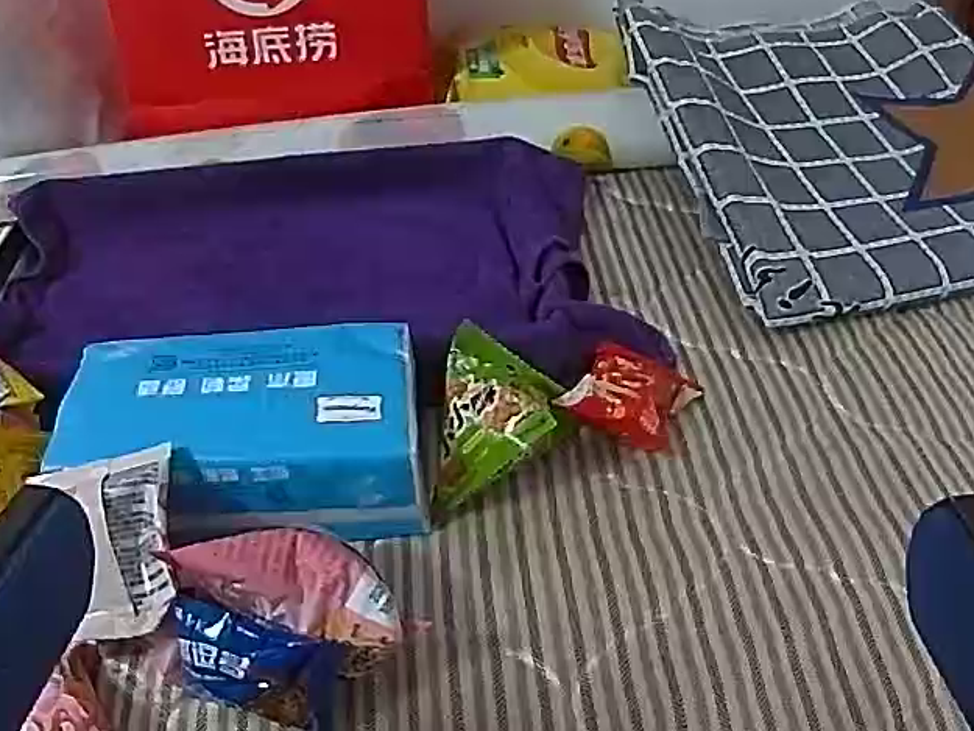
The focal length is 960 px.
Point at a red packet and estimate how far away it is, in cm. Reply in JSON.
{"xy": [631, 396], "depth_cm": 41.9}
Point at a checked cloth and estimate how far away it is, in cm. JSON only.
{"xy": [857, 147], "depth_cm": 60.2}
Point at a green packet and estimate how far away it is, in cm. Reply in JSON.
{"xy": [491, 412], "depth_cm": 38.6}
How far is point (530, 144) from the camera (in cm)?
61.7
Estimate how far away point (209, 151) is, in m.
0.616
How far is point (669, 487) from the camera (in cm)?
40.7
